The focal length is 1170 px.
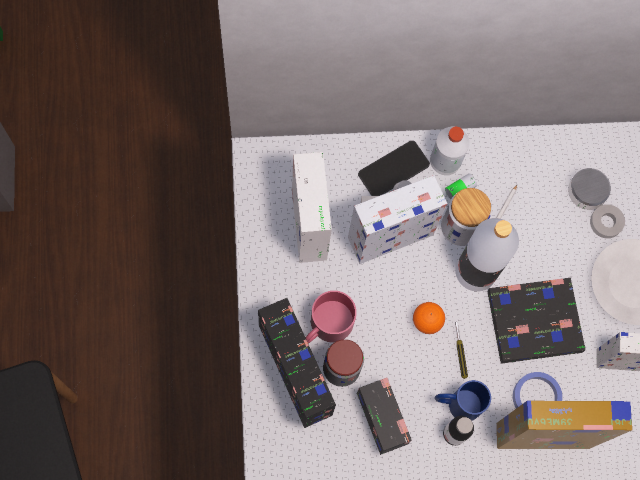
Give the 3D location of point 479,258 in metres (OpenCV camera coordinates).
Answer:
(0.304, 0.035, 2.240)

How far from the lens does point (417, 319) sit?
7.783ft

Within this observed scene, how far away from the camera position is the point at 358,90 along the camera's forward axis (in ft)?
9.072

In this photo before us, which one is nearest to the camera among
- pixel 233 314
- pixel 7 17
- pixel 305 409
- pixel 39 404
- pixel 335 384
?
pixel 305 409

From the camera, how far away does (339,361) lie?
7.428 feet

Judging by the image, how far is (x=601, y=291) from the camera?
2.440 m

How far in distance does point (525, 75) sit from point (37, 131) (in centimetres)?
150.4

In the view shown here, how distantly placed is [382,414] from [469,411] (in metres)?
0.195

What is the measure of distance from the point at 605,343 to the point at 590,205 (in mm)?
305

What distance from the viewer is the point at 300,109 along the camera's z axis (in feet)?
9.371

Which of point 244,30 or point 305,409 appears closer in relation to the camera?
point 305,409

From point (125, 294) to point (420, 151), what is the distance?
117.6 centimetres

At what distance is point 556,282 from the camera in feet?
7.958

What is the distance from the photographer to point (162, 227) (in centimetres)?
339.8

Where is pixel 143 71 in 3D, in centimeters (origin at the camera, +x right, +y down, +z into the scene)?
(-53.1, -50.7, 353.3)

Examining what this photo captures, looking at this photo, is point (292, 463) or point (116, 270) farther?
point (116, 270)

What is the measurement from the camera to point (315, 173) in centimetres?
226.7
